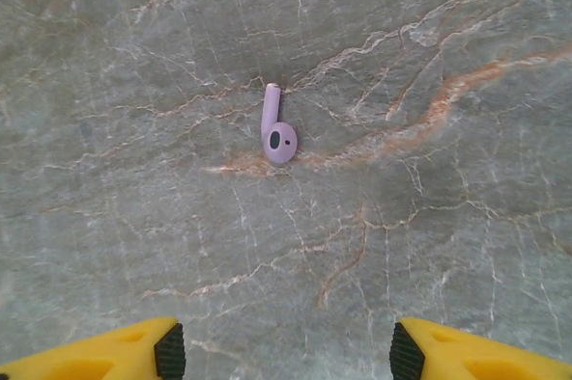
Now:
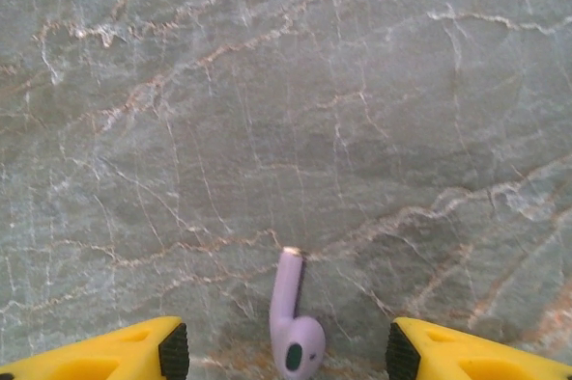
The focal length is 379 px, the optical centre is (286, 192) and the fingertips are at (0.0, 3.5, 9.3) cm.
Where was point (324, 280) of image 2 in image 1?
[295, 104]
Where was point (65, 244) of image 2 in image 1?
[117, 108]
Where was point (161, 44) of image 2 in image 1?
out of view
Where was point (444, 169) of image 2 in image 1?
[371, 19]
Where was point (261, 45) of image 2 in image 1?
out of view
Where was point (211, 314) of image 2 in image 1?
[223, 138]
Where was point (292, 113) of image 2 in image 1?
out of view
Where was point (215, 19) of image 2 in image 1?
out of view
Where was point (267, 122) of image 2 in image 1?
[252, 2]
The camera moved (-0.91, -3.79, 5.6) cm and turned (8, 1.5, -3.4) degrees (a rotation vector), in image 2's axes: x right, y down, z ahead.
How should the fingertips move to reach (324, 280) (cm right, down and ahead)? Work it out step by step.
Match in image 1: (295, 104)
Lens distortion: small
With the camera's turn undone = (295, 104) rotated by (-8, -1.5, 3.4) degrees = (289, 159)
Parallax in y = 159 − 280 = -121 px
Pixels from centre = 159 − 192 = -33 px
Depth = (focal length × move down − pixels from centre × move ahead) ÷ parallax = (379 × (-3.79) − (-33) × 5.6) ÷ (-121) = (-1436.41 − (-184.8)) ÷ (-121) = -1251.61 ÷ (-121) = 10.3 cm
Right of the camera = (x − centre x) × depth ÷ focal length = (324 − 286) × 10.3 ÷ 379 = 1.0 cm
Down from the camera = (y − centre y) × depth ÷ focal length = (280 − 192) × 10.3 ÷ 379 = 2.4 cm
From the fingertips = (right, down, depth) − fingertips = (1.0, 2.4, 10.3) − (0.0, 3.5, 9.3) = (1.0, -1.1, 1.0) cm
Would the fingertips close on that exact spot? maybe
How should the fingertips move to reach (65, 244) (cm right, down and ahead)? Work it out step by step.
Match in image 1: (117, 108)
Lens distortion: small
With the camera's turn undone = (117, 108) rotated by (-8, -1.5, 3.4) degrees = (113, 152)
Parallax in y = 152 − 244 = -92 px
Pixels from centre = 152 − 192 = -40 px
Depth = (focal length × move down − pixels from centre × move ahead) ÷ parallax = (379 × (-3.79) − (-40) × 5.6) ÷ (-92) = (-1436.41 − (-224)) ÷ (-92) = -1212.41 ÷ (-92) = 13.2 cm
Right of the camera = (x − centre x) × depth ÷ focal length = (65 − 286) × 13.2 ÷ 379 = -7.7 cm
Down from the camera = (y − centre y) × depth ÷ focal length = (244 − 192) × 13.2 ÷ 379 = 1.8 cm
From the fingertips = (right, down, depth) − fingertips = (-7.7, 1.8, 13.2) − (0.0, 3.5, 9.3) = (-7.7, -1.7, 3.9) cm
Would the fingertips close on that exact spot? no
